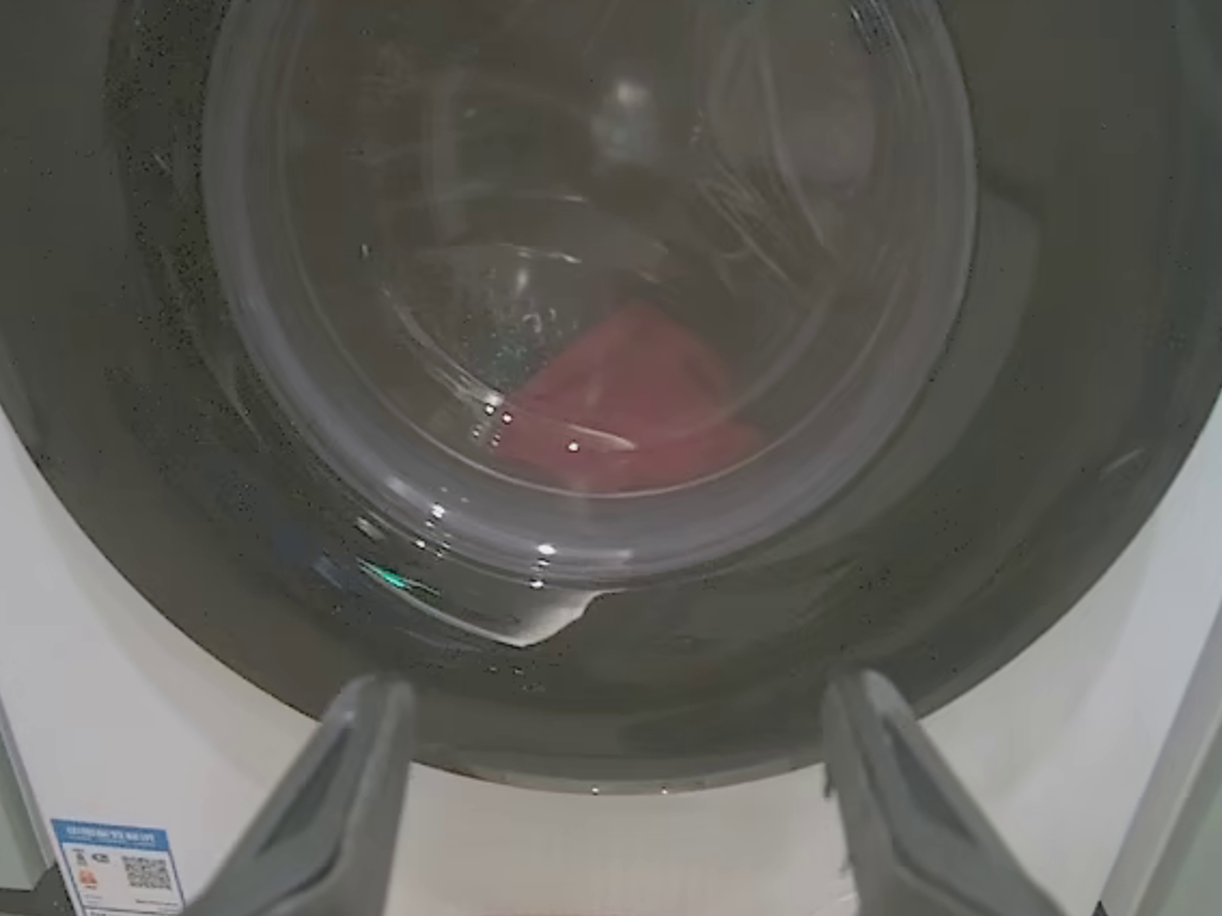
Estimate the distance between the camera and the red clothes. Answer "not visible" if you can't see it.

Approx. 18.6 inches

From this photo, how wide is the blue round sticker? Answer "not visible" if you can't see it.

not visible

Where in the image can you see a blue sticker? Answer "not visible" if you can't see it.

(121, 884)

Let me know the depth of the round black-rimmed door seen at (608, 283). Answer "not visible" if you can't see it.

Approx. 17.5 inches

